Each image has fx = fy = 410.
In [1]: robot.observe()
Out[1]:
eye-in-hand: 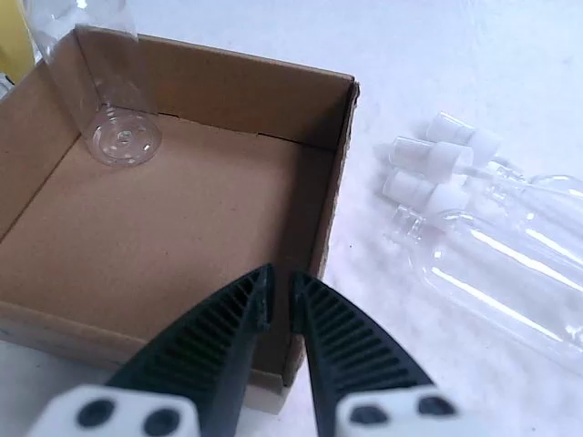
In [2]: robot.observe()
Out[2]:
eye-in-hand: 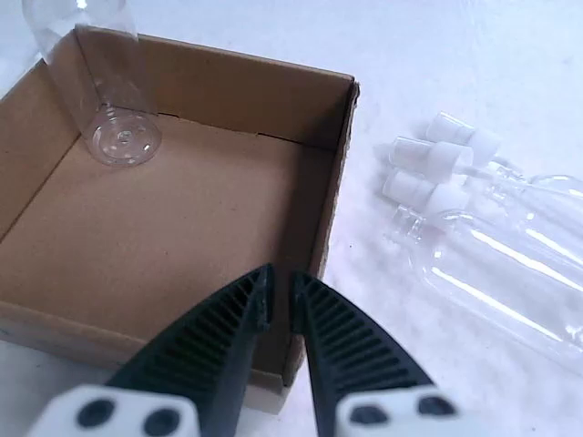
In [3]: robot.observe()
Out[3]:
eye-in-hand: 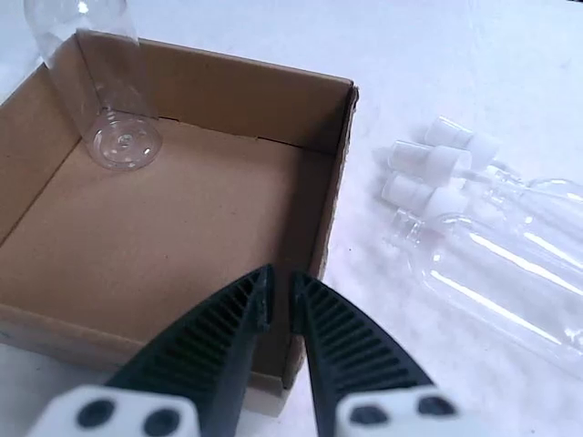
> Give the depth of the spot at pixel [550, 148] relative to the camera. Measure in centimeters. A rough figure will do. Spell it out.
twenty-seven centimetres
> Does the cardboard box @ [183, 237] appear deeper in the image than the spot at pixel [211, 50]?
no
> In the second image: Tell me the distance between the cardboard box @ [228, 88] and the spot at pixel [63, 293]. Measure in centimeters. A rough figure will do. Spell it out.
thirteen centimetres
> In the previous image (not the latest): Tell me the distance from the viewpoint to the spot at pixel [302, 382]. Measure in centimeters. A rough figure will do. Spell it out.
seventeen centimetres
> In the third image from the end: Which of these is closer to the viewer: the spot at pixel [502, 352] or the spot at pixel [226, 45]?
the spot at pixel [502, 352]
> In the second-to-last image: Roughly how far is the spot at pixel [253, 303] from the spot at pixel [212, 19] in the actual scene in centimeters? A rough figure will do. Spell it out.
twenty-seven centimetres
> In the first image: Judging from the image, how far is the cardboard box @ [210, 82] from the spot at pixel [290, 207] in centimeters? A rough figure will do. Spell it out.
eight centimetres
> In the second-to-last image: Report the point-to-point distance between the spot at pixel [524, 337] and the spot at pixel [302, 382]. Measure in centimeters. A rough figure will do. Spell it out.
eleven centimetres
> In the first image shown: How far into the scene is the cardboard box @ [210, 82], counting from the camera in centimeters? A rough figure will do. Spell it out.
twenty-two centimetres
